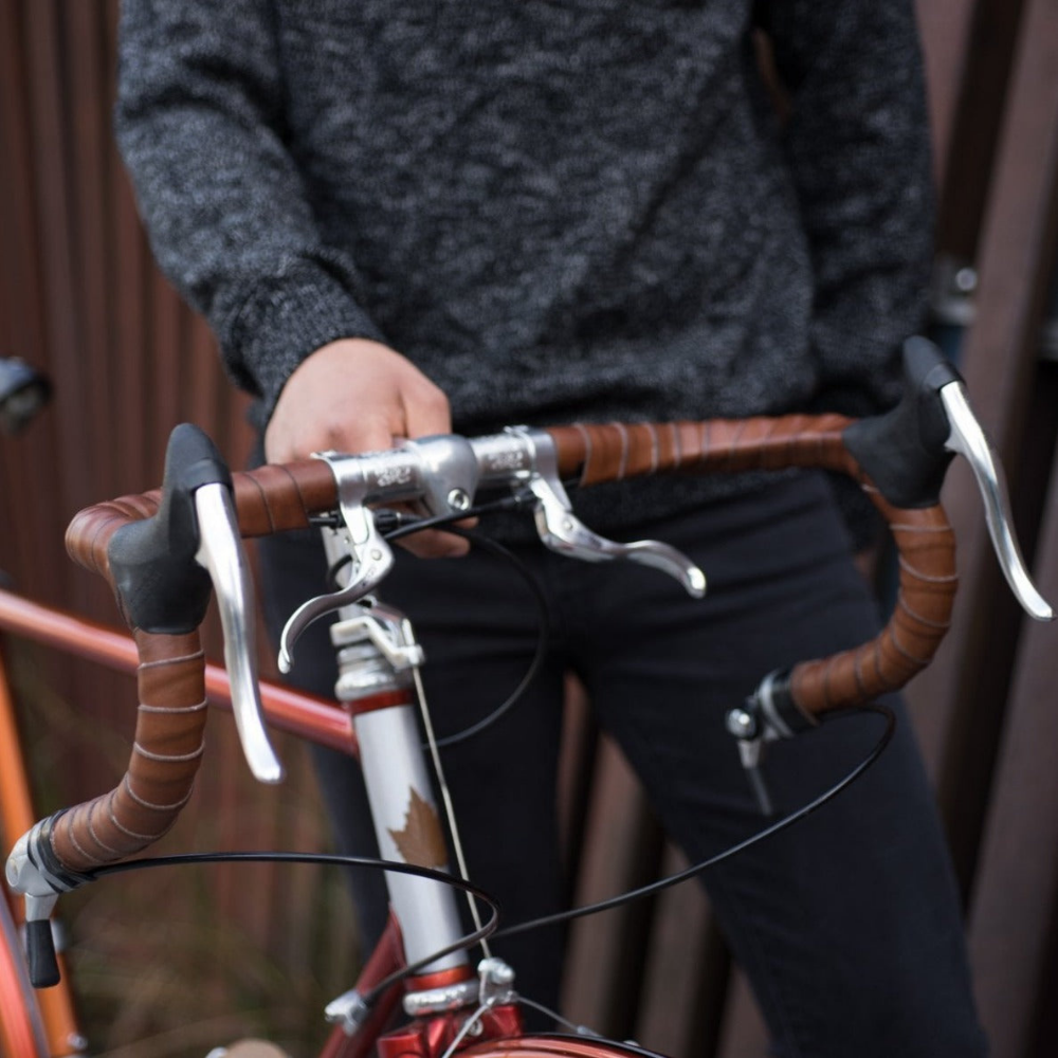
[request] Compared with the sweater cuff at (x=289, y=328), is the silver brake lever at (x=235, y=622) closer to the camera?
[reply] yep
[request] Is it more than 9 feet from the camera to point (x=877, y=295)?
[reply] nope
[request] Measure the straight-line distance from the sweater cuff at (x=289, y=328) to the silver brake lever at (x=235, y=622). [feet]
[reply] about 1.1 feet
[request] What is the distance between the camera and point (x=334, y=770)? [feet]
[reply] about 4.3 feet
[request] dist point (x=877, y=295) to point (x=414, y=231)? [feet]
[reply] about 1.2 feet
